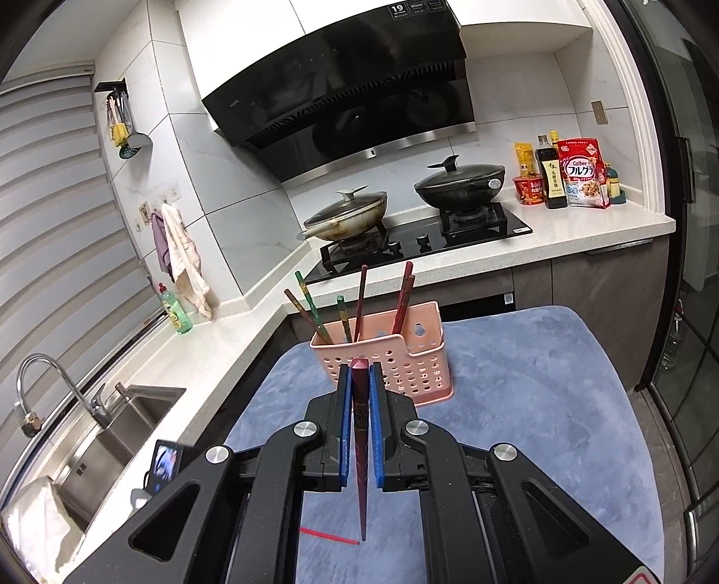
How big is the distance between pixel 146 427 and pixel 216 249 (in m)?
0.645

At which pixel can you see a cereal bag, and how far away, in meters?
(581, 172), 0.697 meters

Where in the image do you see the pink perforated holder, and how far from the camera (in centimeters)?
(405, 362), 37.8 centimeters

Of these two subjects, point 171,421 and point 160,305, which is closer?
point 171,421

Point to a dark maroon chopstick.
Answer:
(360, 454)

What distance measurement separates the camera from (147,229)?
2.821 feet

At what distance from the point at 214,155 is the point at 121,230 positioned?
0.516 m

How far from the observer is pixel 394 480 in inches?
2.37

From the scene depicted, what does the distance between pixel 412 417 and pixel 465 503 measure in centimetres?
4.0

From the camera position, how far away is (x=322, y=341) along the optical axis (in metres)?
0.433

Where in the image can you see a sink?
(115,431)

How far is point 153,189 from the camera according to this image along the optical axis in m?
0.773

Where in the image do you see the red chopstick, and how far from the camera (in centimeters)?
(329, 536), 25.2 centimeters

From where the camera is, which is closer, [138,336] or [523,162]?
[138,336]

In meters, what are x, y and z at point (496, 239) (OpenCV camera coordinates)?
(0.385, -0.152, 0.731)

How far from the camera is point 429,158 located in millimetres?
1097

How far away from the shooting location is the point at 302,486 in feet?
0.200

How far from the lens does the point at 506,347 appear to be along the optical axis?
1.482 feet

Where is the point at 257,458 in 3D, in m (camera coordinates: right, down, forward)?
(-0.029, 0.046, 0.066)

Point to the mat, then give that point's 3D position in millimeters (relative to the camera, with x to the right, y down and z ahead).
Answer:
(542,385), at (277, 138, 347)

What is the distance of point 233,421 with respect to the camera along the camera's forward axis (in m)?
0.566

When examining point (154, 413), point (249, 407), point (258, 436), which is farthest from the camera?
point (154, 413)

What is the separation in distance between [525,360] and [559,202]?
723 mm
